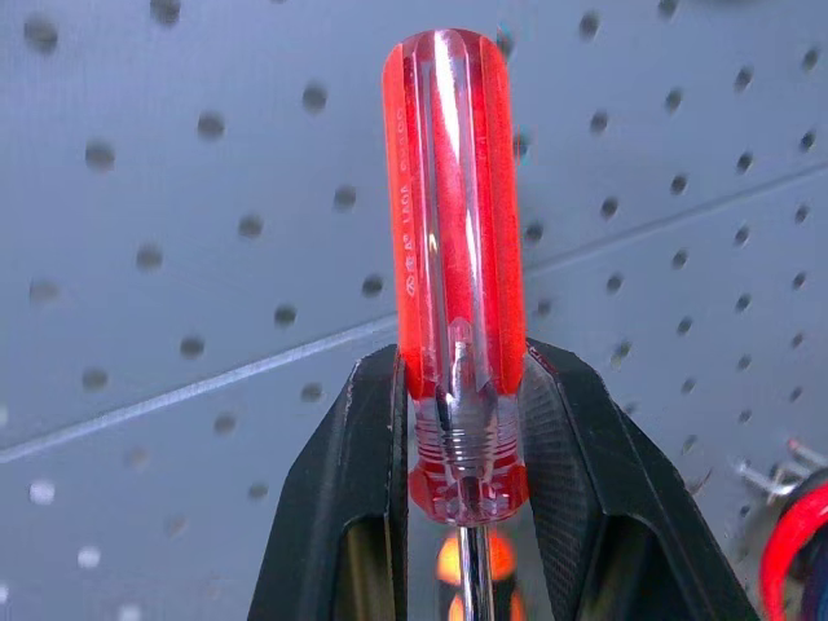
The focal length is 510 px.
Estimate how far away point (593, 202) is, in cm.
16.1
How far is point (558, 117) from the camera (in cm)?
14.8
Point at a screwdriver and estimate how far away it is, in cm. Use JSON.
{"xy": [456, 227], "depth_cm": 8.4}
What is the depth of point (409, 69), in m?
0.086
